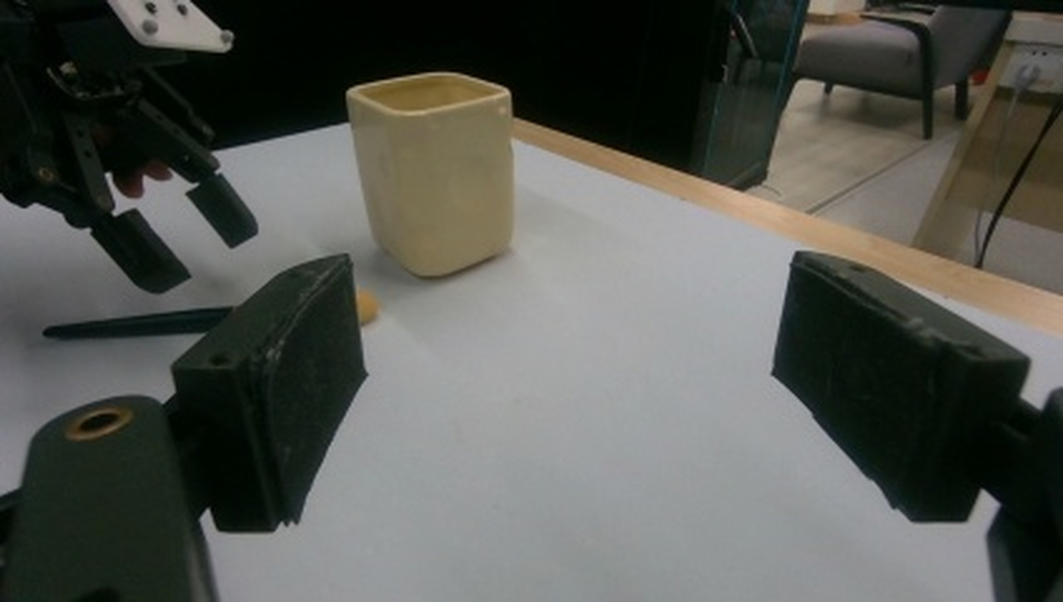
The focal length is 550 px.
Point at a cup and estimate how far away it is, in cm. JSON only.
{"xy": [432, 171], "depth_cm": 31.2}
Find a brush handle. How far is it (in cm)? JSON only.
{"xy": [126, 324], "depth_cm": 30.8}
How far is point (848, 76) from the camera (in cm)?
254.4
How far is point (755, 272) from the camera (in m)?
0.371
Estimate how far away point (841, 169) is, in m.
2.453
